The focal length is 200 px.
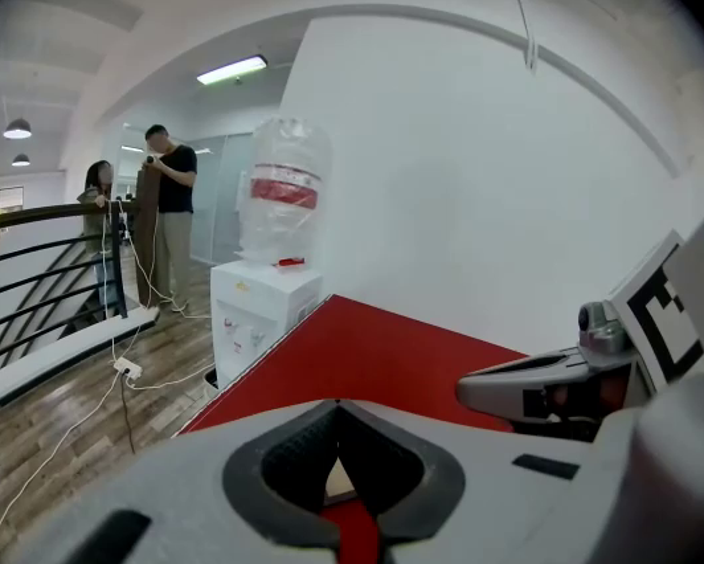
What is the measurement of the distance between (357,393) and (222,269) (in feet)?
1.749

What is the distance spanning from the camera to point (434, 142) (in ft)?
2.155

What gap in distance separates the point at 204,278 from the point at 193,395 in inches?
91.82

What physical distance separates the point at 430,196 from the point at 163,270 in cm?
223.4

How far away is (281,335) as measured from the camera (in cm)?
54.6

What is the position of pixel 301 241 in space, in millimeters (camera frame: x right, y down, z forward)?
(-155, -126, 601)

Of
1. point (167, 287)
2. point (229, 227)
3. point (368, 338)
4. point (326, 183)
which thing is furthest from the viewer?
point (229, 227)

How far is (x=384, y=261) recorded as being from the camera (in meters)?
0.774

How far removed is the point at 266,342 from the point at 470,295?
29.84 inches

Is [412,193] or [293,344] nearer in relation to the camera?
[293,344]

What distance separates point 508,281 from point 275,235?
850 millimetres

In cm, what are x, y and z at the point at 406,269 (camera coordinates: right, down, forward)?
(21.1, -5.0, 76.2)

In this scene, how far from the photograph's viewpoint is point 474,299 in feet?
2.383

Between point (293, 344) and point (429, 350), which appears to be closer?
point (293, 344)

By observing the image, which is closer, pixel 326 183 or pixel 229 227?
pixel 326 183

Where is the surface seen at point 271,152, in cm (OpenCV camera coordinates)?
(-21.1, -35.9, 47.9)

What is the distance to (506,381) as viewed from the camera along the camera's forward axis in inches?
4.15

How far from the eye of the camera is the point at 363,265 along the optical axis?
2.602 ft

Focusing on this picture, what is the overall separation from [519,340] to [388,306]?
60.2cm

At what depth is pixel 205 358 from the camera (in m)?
1.195

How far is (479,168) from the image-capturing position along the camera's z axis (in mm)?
641

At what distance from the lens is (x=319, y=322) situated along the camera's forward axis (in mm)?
571

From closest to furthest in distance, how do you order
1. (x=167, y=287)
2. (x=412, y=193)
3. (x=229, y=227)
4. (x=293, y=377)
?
(x=293, y=377), (x=412, y=193), (x=167, y=287), (x=229, y=227)
